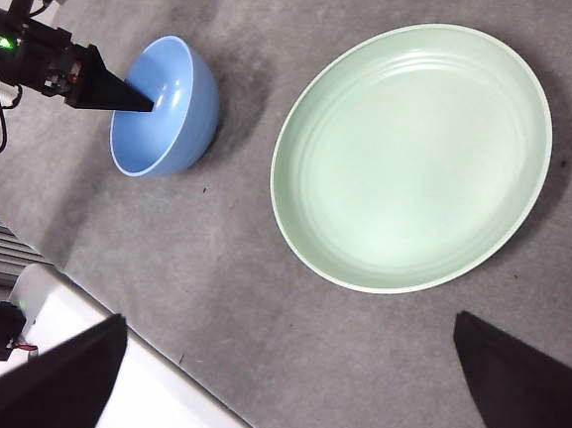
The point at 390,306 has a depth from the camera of 31.0 cm.
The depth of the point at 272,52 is 44.2 cm.
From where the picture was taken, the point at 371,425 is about 29.4 cm away.
